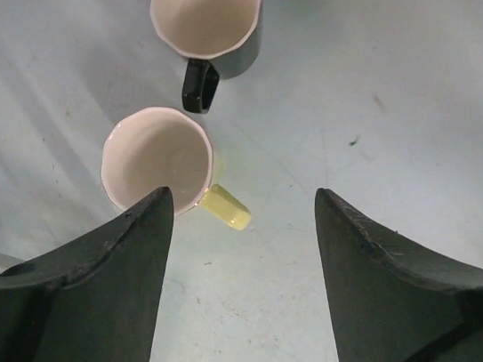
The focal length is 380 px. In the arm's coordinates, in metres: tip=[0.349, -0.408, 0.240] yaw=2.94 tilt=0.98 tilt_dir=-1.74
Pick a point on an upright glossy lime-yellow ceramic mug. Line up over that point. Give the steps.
Upright glossy lime-yellow ceramic mug: pixel (156, 160)
Where the gripper would land: (259, 190)
Error right in the image ≈ -0.078 m
Error up in the image ≈ 0.025 m
Image right, in the arm's axes = (cos(yaw), sin(yaw)) = (cos(2.94), sin(2.94)) = (-0.980, 0.200)
Image up, in the arm's axes = (-sin(yaw), cos(yaw)) = (-0.200, -0.980)
Move = error right * image right + error up * image up = -0.078 * (-0.980, 0.200) + 0.025 * (-0.200, -0.980) = (0.071, -0.040) m
Goal = tip + move = (0.349, -0.408) + (0.071, -0.040) = (0.420, -0.448) m
Distance to move = sqrt(0.071^2 + (-0.040)^2) = 0.081 m
Already lined up (within 0.02 m)? 0.081 >= 0.02, so no
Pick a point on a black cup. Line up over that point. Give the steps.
Black cup: pixel (209, 7)
Where the gripper would land: (259, 190)
Error right in the image ≈ -0.034 m
Error up in the image ≈ 0.141 m
Image right, in the arm's axes = (cos(yaw), sin(yaw)) = (cos(2.94), sin(2.94)) = (-0.980, 0.200)
Image up, in the arm's axes = (-sin(yaw), cos(yaw)) = (-0.200, -0.980)
Move = error right * image right + error up * image up = -0.034 * (-0.980, 0.200) + 0.141 * (-0.200, -0.980) = (0.005, -0.145) m
Goal = tip + move = (0.349, -0.408) + (0.005, -0.145) = (0.354, -0.553) m
Distance to move = sqrt(0.005^2 + (-0.145)^2) = 0.145 m
Already lined up (within 0.02 m)? 0.145 >= 0.02, so no
